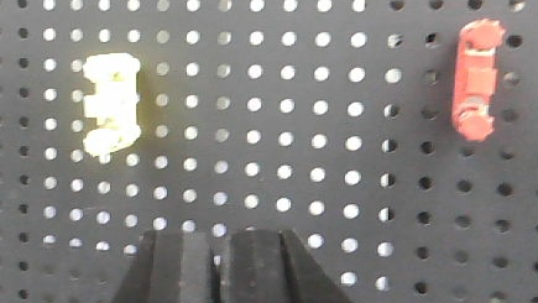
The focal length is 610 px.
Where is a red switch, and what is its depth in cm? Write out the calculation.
Pixel: (474, 77)
Endpoints: (469, 140), (482, 18)
Size in the image = √((482 - 469)² + (140 - 18)²) = 123 px
True size ≈ 5.1 cm
Depth = focal length · true size / size in the image = 610 · 5.1 / 123 = 25.3 cm
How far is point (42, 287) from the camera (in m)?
0.34
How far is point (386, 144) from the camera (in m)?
0.28
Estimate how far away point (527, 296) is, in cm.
26.8
